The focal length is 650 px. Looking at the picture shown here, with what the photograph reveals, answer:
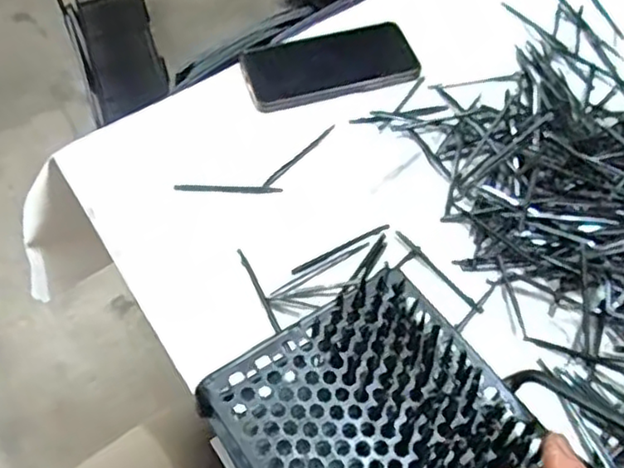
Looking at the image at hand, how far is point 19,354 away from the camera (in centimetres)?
112.4

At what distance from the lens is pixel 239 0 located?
1.773 metres

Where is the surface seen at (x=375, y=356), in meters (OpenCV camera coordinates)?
(0.036, 0.070, 0.373)

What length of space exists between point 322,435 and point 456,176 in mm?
287

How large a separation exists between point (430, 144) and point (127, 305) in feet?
2.575

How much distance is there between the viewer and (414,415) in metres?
0.358

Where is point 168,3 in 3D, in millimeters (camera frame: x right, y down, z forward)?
(-390, -624, 1759)

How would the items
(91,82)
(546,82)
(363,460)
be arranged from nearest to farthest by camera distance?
(363,460), (546,82), (91,82)

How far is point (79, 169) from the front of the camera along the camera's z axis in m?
0.565

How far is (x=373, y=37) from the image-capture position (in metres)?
0.656

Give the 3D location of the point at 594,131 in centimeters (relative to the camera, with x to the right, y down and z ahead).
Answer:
(24.5, -8.9, 56.3)

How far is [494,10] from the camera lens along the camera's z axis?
680mm

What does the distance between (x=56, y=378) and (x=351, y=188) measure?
2.526ft

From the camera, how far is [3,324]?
1154 millimetres

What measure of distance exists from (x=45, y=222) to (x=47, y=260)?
0.160 feet

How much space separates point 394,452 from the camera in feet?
1.142

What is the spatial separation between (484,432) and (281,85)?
38.9 centimetres

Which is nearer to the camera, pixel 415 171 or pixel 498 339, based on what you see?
pixel 498 339

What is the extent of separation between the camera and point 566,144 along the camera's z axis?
0.552 meters

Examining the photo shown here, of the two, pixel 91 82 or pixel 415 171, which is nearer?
pixel 415 171

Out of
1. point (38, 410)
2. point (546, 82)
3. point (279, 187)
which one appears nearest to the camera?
point (279, 187)

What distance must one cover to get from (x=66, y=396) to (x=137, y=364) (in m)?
0.127

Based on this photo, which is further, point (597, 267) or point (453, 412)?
point (597, 267)
